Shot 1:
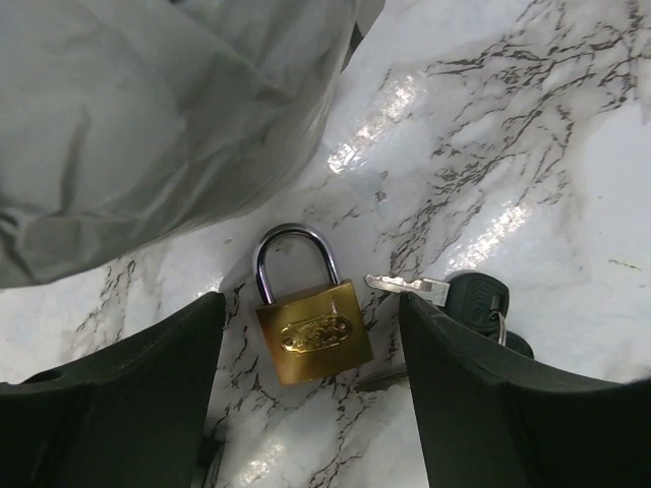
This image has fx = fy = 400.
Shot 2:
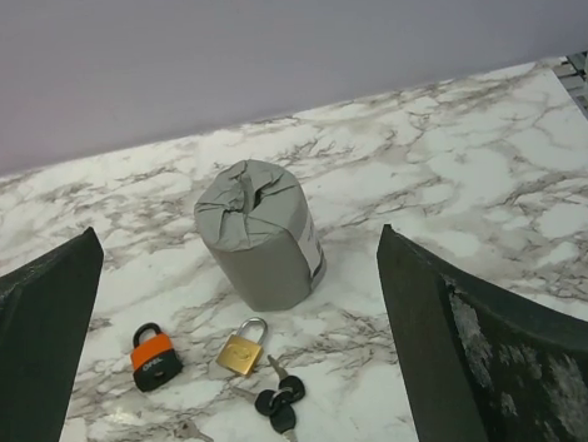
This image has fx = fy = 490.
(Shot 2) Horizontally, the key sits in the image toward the left.
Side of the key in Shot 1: right.
